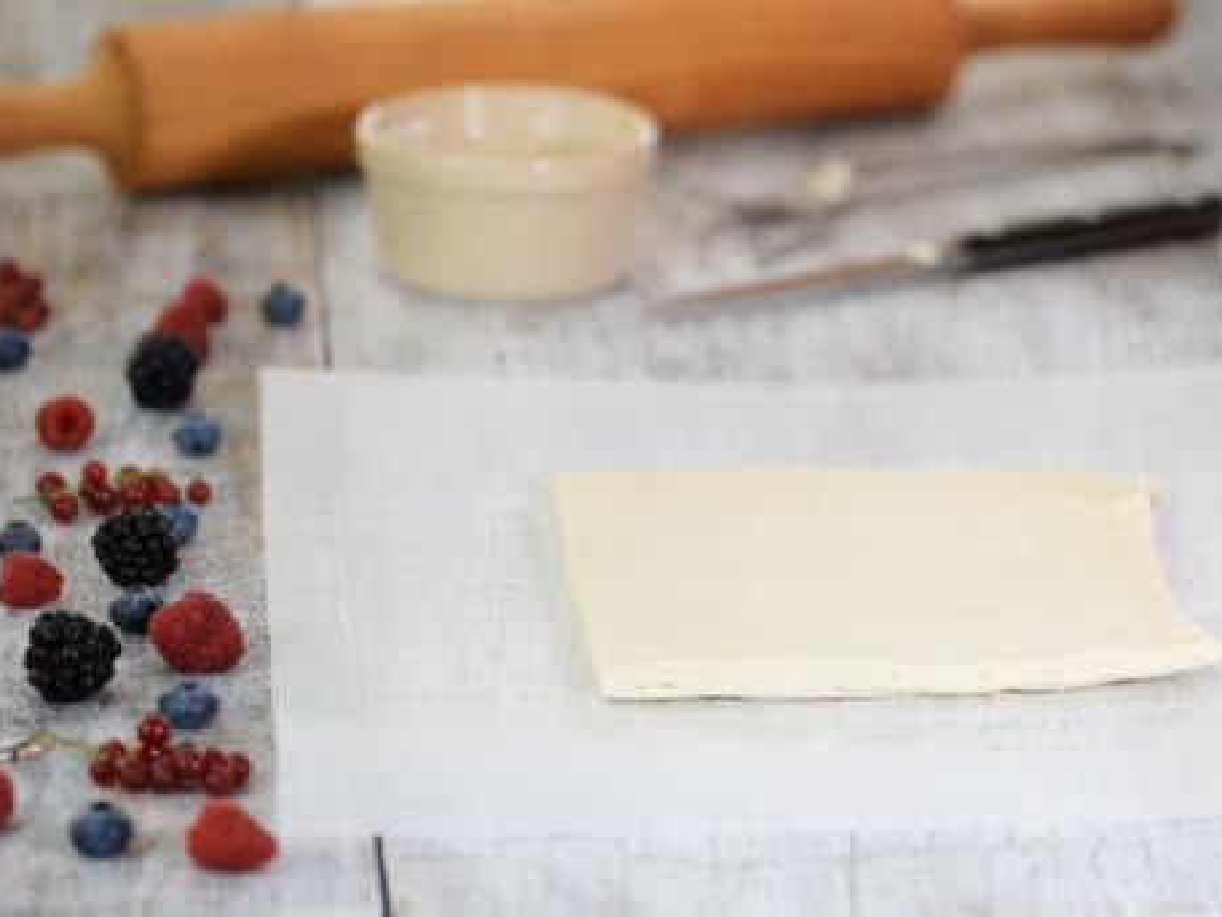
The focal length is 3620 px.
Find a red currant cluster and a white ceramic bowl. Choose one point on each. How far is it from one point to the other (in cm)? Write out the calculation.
Red currant cluster: pixel (113, 492), depth ≈ 121.6 cm
White ceramic bowl: pixel (505, 189), depth ≈ 135.1 cm
Gap in the image plane ≈ 16.4 cm
Depth gap = 135.1 - 121.6 = 13.5 cm
Distance = sqrt(gap in the image plane^2 + depth gap^2) = sqrt(16.4^2 + 13.5^2) = 21.2 cm
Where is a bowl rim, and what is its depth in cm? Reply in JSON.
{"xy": [505, 164], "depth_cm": 134.6}
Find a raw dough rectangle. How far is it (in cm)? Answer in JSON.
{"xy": [864, 583], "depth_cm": 117.8}
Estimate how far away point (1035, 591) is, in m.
1.179
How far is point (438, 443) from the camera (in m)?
1.263
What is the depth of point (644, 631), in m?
1.145
